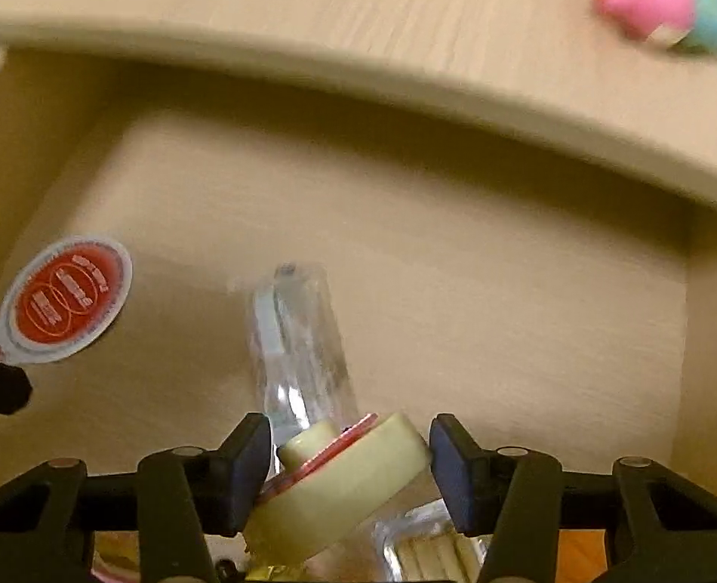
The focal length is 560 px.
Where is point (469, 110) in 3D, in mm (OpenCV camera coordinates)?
(46, -74, 220)

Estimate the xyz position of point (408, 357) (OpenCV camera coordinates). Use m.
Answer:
(0.026, 0.034, 0.288)

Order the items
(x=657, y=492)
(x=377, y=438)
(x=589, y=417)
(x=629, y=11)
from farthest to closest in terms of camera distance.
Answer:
(x=589, y=417) → (x=629, y=11) → (x=377, y=438) → (x=657, y=492)

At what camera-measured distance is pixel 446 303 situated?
0.986 ft

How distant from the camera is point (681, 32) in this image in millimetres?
198

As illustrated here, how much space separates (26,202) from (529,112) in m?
0.303

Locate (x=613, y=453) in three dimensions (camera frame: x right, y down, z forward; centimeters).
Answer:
(13.6, 8.5, 26.7)

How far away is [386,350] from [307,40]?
158mm

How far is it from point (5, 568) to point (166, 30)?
9.51 inches

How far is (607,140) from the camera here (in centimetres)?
20.6

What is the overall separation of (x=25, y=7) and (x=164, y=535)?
31.2 centimetres

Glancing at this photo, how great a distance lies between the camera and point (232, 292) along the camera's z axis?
0.303 meters

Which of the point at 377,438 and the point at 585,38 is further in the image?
the point at 585,38

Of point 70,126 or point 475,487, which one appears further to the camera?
point 70,126

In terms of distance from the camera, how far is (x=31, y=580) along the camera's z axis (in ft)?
0.171

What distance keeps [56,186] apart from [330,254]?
7.59 inches

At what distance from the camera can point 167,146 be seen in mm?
342

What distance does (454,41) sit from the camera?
0.225 metres

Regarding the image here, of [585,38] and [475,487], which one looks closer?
[475,487]

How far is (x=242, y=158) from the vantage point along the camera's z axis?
338mm

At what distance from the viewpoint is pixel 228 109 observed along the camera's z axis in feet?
1.167

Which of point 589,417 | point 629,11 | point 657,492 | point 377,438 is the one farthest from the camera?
point 589,417

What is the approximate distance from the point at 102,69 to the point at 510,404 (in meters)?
0.339
